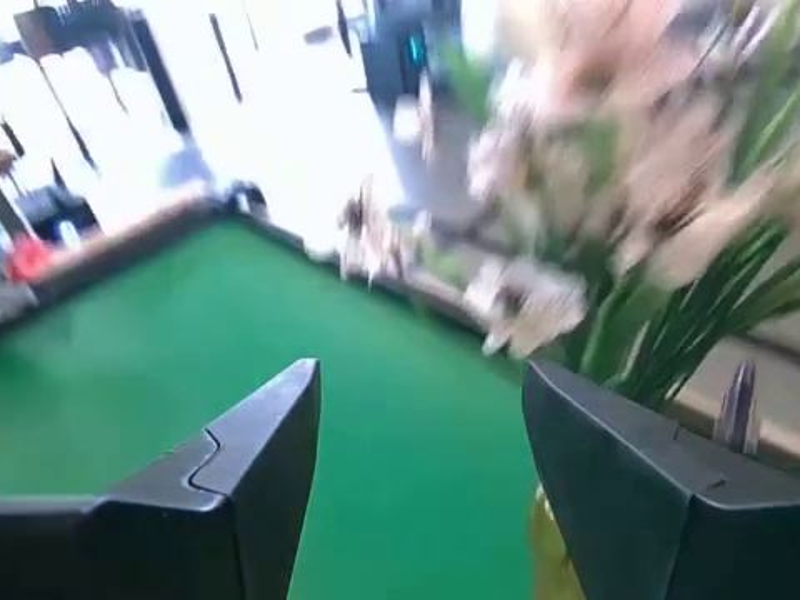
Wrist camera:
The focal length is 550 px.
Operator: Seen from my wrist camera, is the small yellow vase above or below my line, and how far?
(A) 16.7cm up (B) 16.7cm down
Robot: B
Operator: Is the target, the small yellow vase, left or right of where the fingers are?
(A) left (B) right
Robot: B
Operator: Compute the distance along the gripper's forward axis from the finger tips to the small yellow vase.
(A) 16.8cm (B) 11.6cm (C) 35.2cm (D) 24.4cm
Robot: B
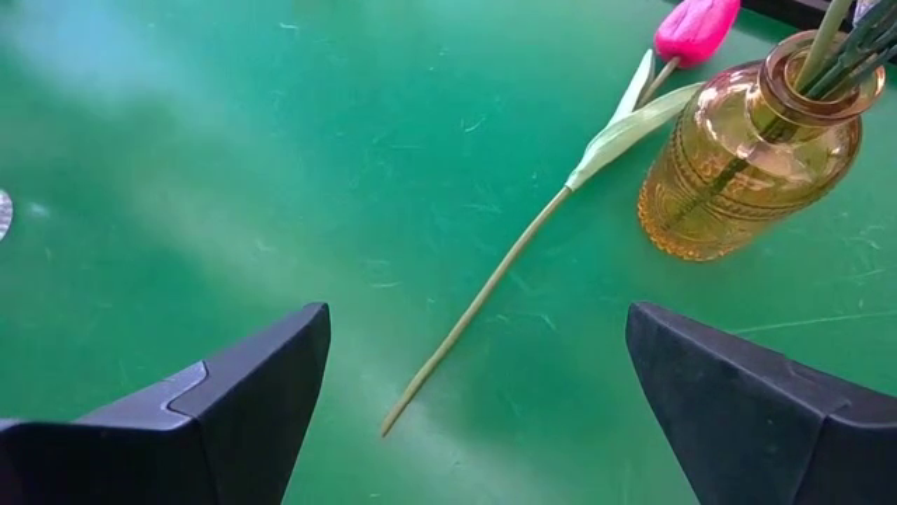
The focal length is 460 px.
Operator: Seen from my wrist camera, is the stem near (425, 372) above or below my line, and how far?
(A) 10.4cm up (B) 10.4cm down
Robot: B
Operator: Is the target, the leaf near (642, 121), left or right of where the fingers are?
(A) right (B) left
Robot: A
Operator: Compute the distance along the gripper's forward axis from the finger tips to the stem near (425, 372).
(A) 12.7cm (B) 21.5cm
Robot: A
